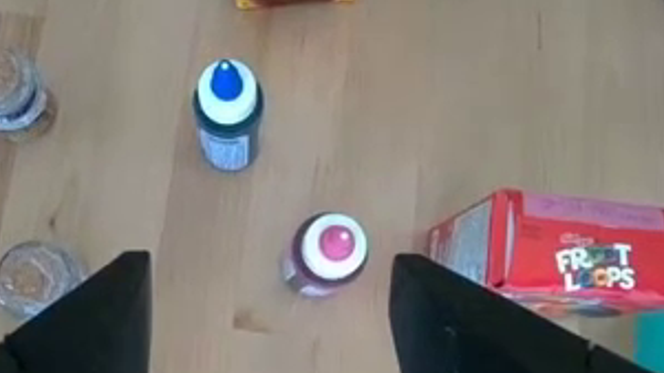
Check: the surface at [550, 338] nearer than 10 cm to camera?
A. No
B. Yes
B
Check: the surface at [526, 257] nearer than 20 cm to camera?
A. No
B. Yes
A
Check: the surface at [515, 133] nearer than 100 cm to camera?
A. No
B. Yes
B
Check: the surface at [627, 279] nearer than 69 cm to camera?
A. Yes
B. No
A
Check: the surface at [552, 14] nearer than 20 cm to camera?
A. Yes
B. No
B
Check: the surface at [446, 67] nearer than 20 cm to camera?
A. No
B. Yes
A
